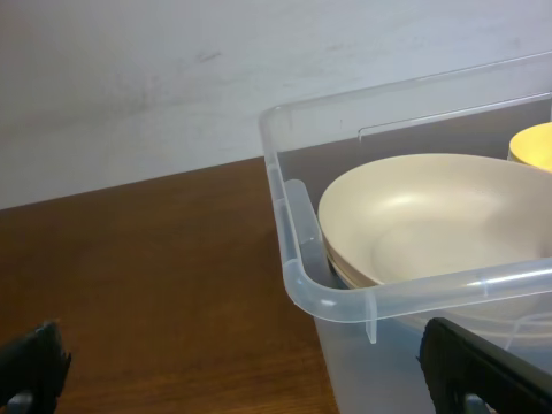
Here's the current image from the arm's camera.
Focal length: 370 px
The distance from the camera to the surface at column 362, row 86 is 58.3 centimeters.
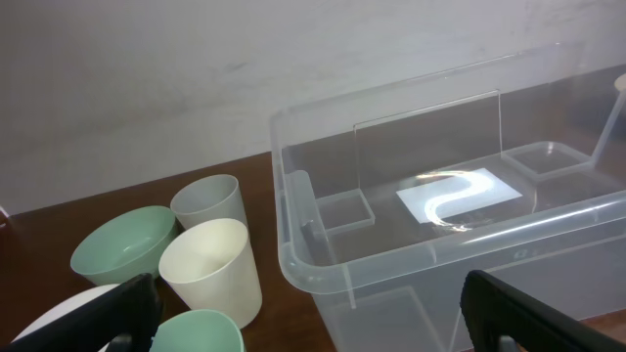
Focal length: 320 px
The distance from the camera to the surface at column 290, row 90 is 58.3 centimeters.
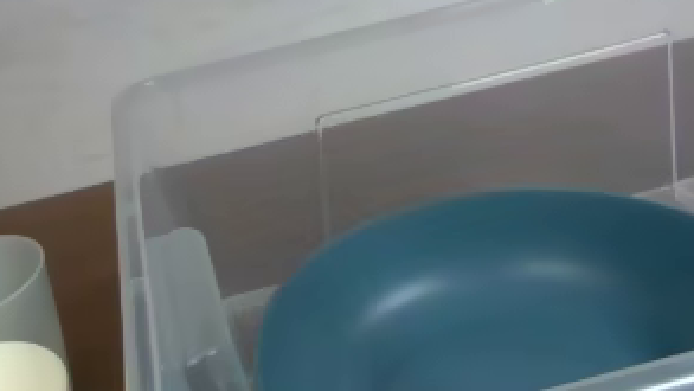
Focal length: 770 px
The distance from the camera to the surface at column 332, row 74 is 39.2 centimeters.
